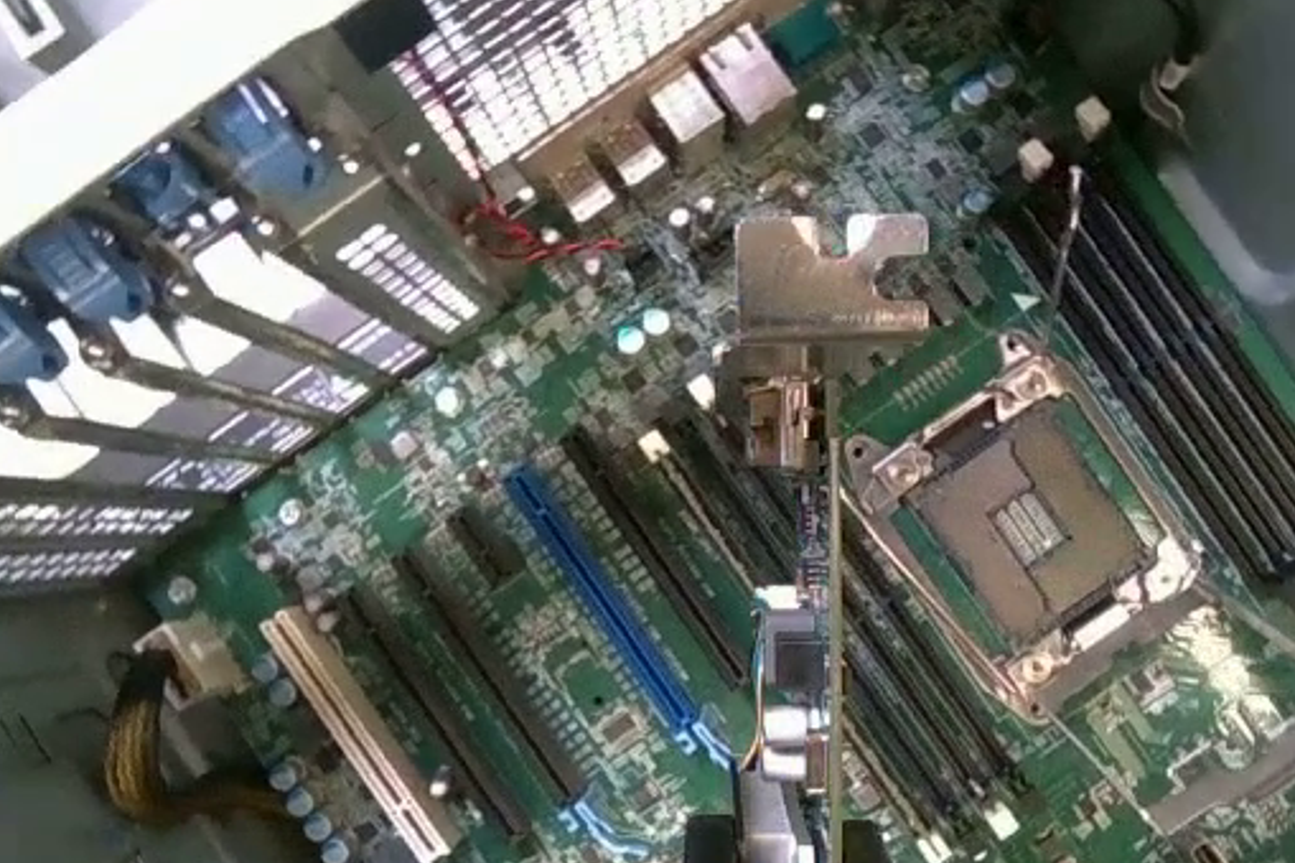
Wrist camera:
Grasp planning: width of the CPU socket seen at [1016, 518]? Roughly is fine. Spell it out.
Eight centimetres
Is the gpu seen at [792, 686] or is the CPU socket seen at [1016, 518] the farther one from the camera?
The CPU socket
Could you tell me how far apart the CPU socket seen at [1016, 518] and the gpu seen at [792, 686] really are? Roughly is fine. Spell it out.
Seventeen centimetres
